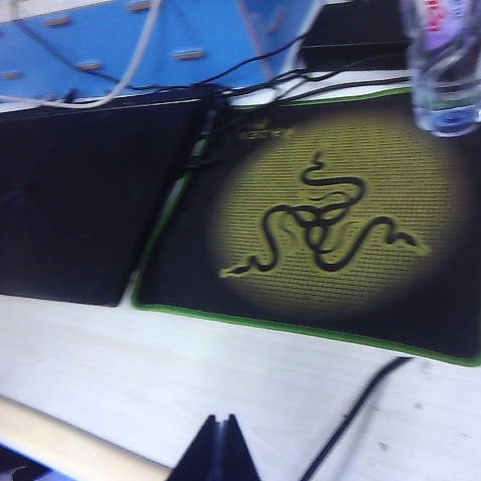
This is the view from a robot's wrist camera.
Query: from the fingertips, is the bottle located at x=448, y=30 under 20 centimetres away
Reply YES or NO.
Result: NO.
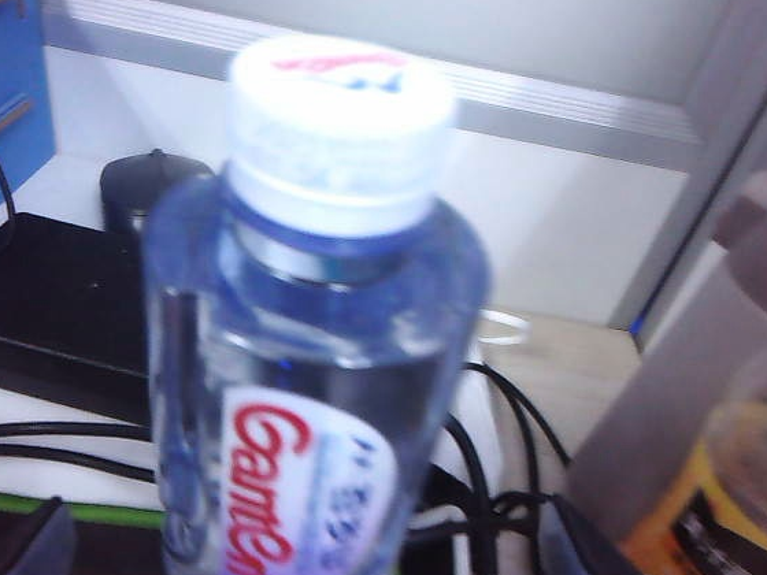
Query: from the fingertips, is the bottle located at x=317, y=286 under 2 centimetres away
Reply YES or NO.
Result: NO.
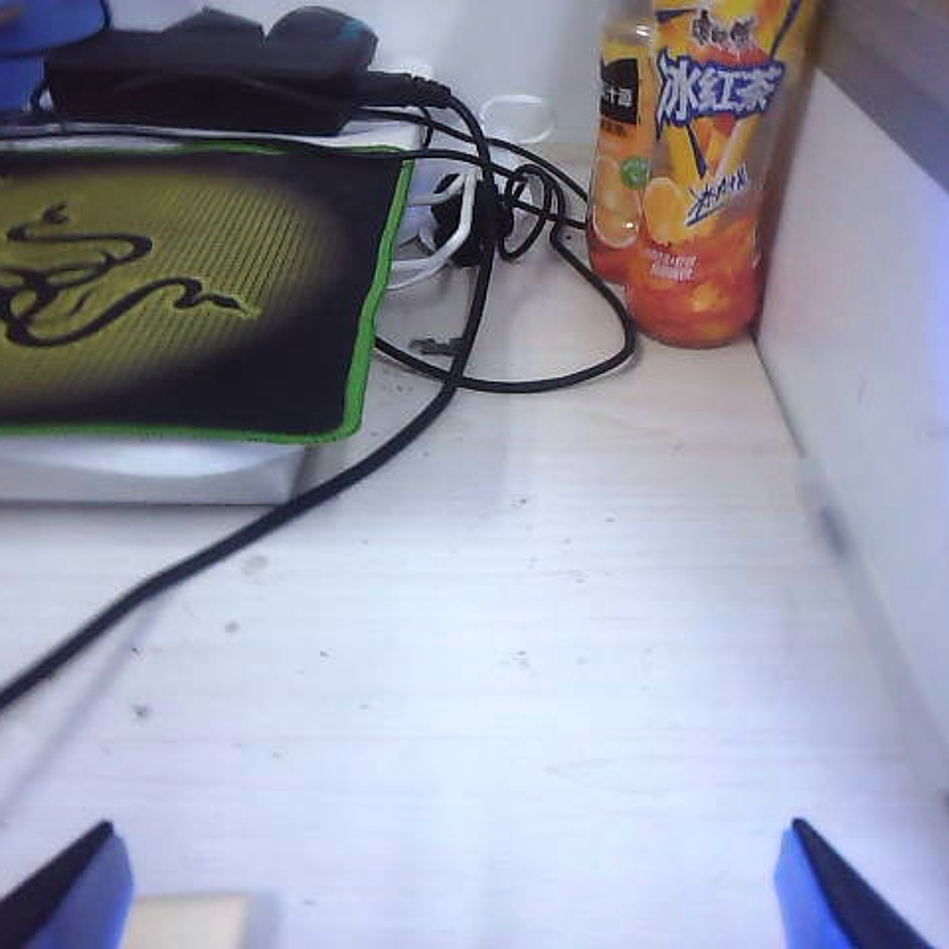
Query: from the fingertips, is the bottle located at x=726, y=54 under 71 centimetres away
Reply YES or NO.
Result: YES.
